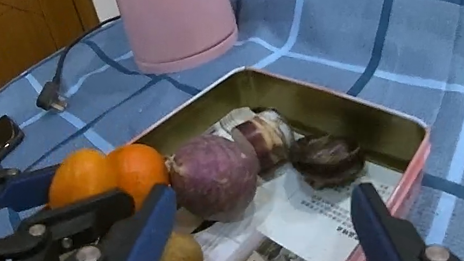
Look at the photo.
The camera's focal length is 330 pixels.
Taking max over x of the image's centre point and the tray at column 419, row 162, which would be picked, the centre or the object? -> the object
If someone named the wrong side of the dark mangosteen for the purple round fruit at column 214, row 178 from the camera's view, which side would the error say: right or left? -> right
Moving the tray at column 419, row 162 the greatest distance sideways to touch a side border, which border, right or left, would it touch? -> left
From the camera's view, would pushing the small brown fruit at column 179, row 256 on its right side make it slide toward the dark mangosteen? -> no
